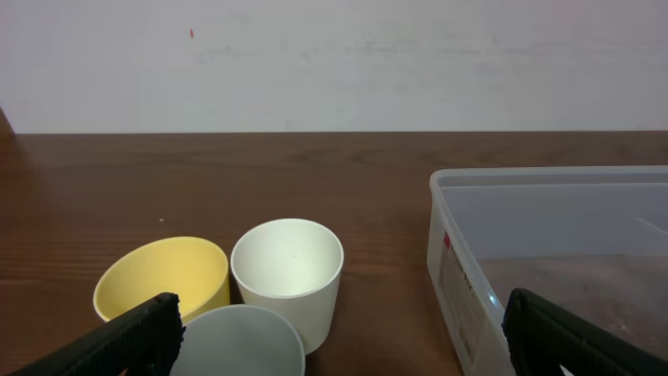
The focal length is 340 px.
1. Would packing the yellow cup @ (177,265) away shrink the tally of items left of the gripper in the camera's view?
yes
2. Tallying items from right to left across the image, does the yellow cup @ (177,265) get tallied before the white cup @ (286,262)?
no
